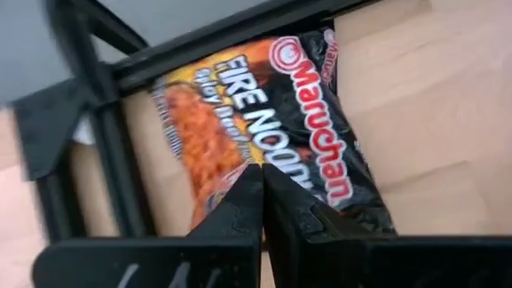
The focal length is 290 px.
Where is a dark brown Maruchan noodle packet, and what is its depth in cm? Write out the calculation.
Position in the image: (248, 102)
Edges: (190, 177), (351, 128)
Span in the image = √((351 - 190)² + (177 - 128)²) = 168 px
True span ≈ 9.5 cm
Depth = focal length × true span / span in the image = 290 × 9.5 / 168 = 16.4 cm
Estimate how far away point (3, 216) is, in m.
0.221
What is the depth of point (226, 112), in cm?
16.6
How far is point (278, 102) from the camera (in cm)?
16.2
